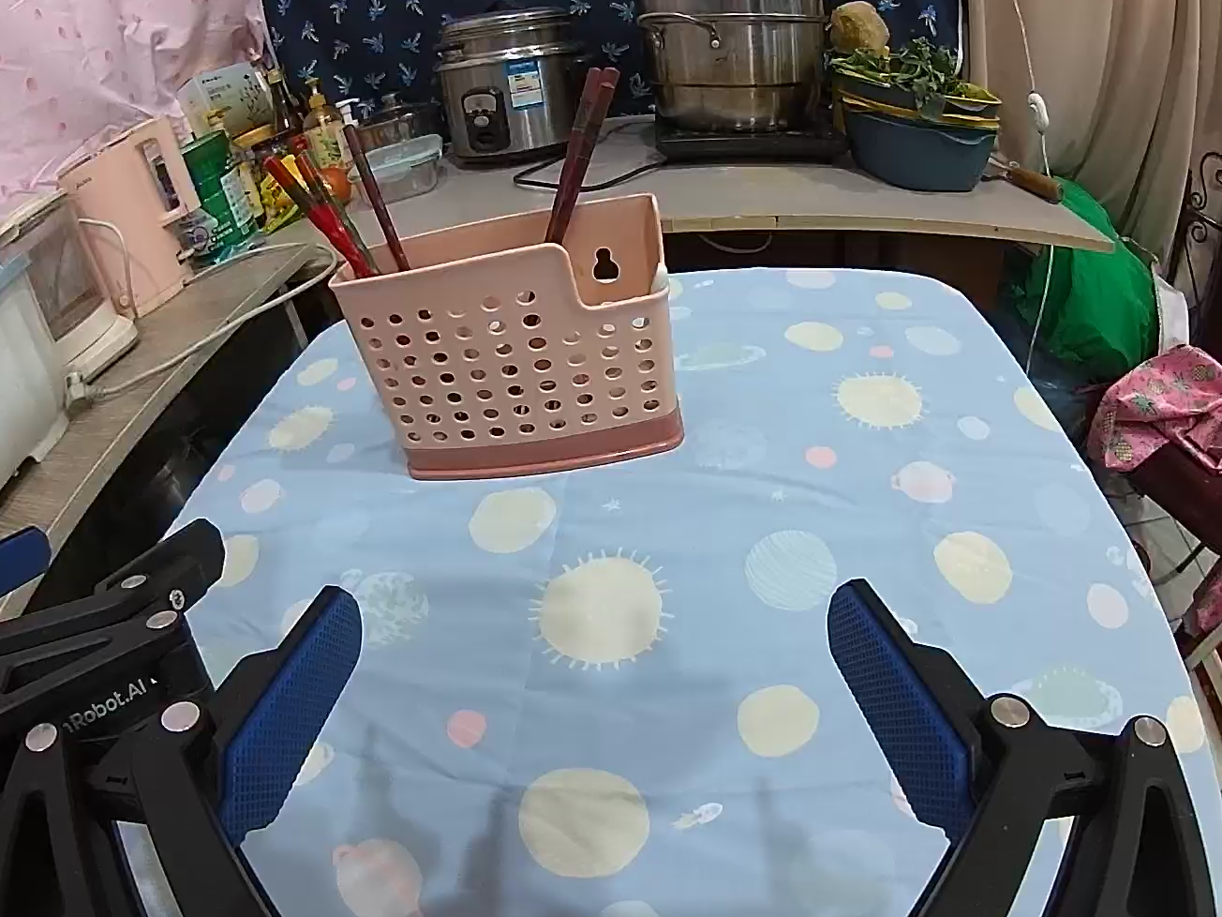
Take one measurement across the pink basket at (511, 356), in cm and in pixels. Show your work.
True size ~ 15.8 cm
Edge pixels: (489, 221), (537, 472)
Apparent size = sqrt((537 - 489)**2 + (472 - 221)**2) = 256 px
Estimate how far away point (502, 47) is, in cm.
73.8
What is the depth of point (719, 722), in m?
0.22
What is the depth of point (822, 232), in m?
0.62
